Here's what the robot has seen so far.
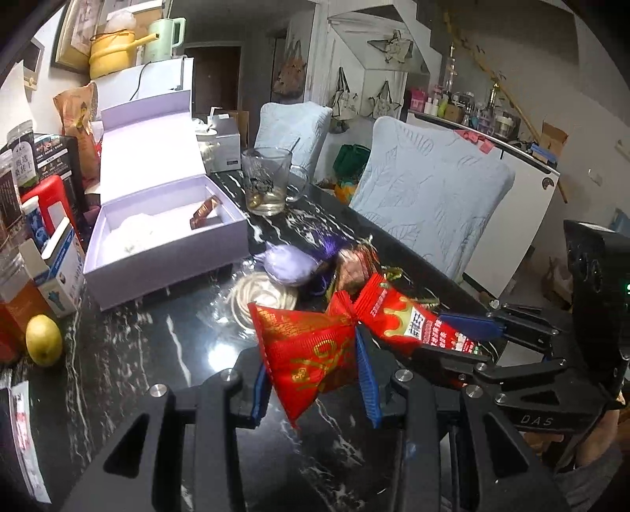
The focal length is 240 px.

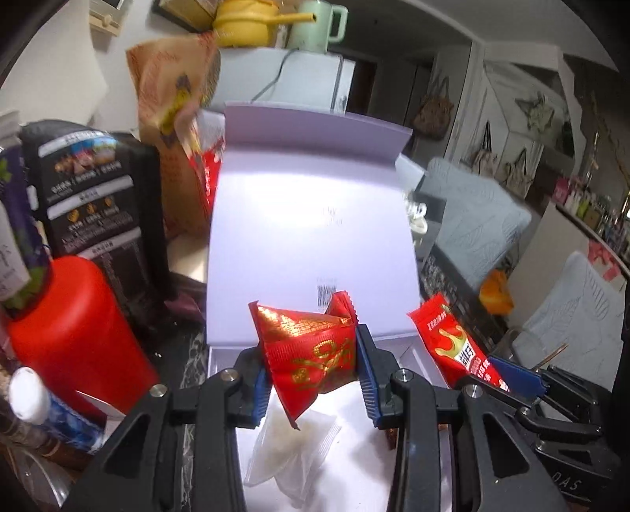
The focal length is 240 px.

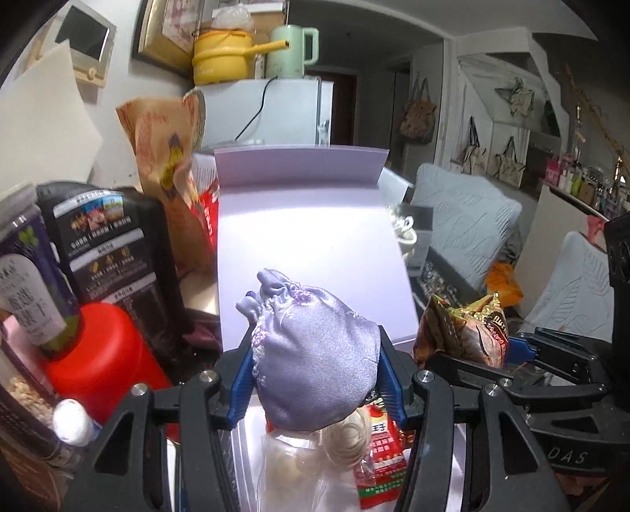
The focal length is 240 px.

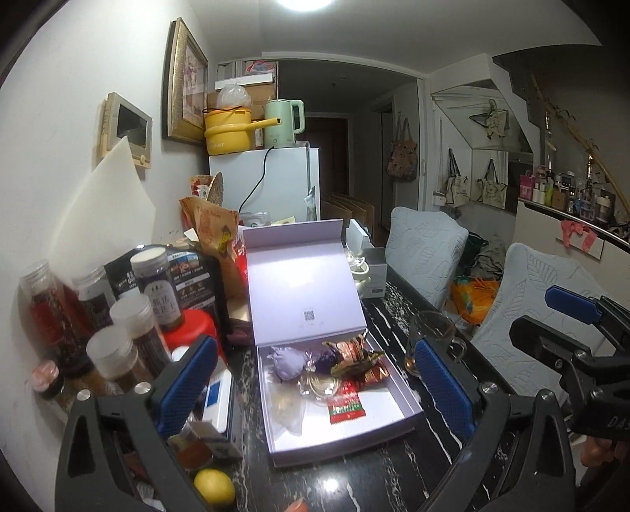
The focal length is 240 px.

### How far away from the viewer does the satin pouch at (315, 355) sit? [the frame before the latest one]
8.5 cm

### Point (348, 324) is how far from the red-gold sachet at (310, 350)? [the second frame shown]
2.5 cm

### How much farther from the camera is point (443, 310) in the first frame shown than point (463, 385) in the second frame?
17.0 cm

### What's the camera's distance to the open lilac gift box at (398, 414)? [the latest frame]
32.8 cm

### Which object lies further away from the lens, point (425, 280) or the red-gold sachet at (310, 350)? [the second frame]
point (425, 280)

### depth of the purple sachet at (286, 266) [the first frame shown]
25.5 cm

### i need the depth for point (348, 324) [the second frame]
10.7 cm

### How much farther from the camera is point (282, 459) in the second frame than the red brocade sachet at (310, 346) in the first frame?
7.0 cm

